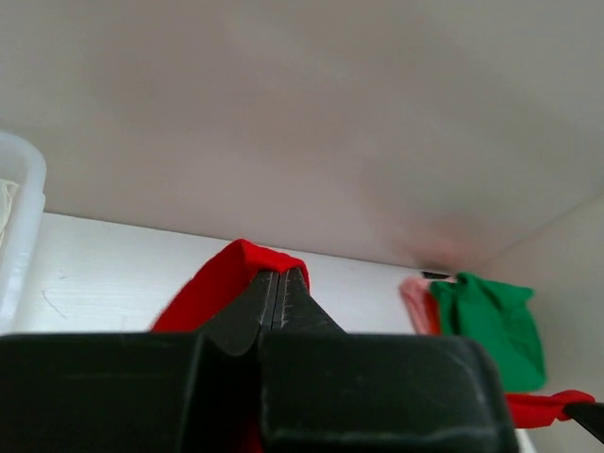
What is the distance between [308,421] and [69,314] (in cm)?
42.7

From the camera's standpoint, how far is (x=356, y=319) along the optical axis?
1.976ft

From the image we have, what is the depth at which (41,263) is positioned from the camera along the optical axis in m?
0.392

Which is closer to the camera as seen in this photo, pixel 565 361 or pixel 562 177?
pixel 562 177

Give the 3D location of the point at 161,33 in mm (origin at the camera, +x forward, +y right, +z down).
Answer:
(315, -114, -169)

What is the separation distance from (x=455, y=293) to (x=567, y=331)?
26.8cm

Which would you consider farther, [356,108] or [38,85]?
[356,108]

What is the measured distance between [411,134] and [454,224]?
0.270 meters

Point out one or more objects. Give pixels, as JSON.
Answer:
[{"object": "red cloth", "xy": [222, 278]}]

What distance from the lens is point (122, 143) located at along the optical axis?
0.396 metres

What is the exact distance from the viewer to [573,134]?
525 mm

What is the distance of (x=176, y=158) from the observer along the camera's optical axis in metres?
0.425

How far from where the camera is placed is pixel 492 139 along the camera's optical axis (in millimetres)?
499

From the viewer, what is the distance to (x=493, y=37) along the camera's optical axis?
375 millimetres

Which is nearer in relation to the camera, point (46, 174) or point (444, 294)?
point (46, 174)

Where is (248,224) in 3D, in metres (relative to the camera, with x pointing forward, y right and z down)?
(0.551, -0.068, -0.009)

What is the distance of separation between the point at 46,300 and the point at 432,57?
0.470m

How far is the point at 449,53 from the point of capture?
38.0 cm
